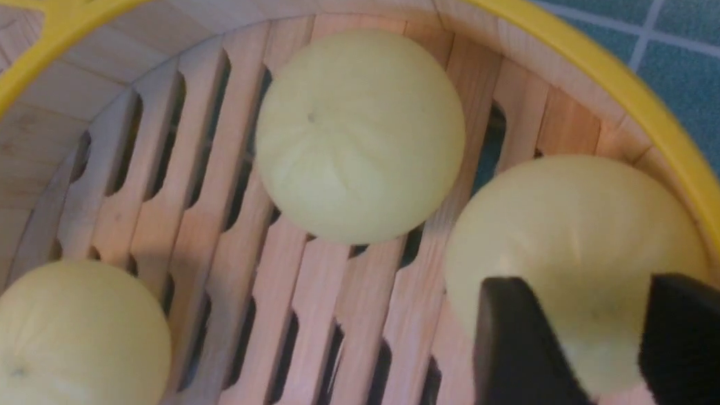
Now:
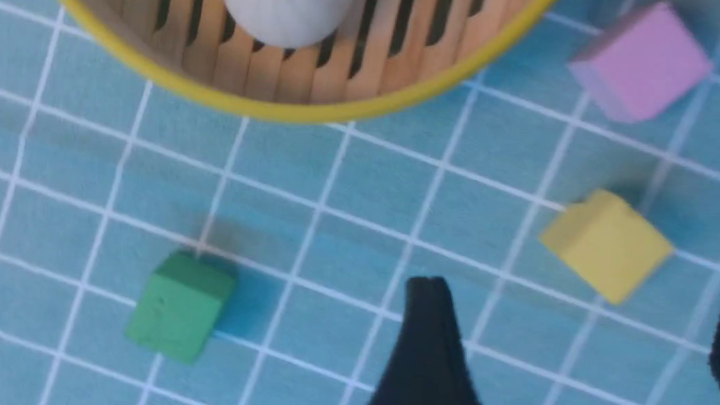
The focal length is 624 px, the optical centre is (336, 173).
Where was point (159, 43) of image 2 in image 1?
out of view
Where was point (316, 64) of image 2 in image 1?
out of view
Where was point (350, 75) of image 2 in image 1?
out of view
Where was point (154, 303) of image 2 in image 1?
out of view
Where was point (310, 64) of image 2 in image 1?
out of view
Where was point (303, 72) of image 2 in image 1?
out of view
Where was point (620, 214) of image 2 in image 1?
out of view
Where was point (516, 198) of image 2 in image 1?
out of view
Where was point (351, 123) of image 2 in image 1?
out of view
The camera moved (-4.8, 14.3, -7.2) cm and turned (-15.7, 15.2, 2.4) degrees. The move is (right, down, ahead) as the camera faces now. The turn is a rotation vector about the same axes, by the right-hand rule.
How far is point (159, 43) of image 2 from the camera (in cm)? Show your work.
In image 1: out of view, so can't triangulate
Depth ≈ 26.7 cm
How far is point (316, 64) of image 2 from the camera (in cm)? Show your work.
In image 1: out of view, so can't triangulate
Depth ≈ 27.0 cm
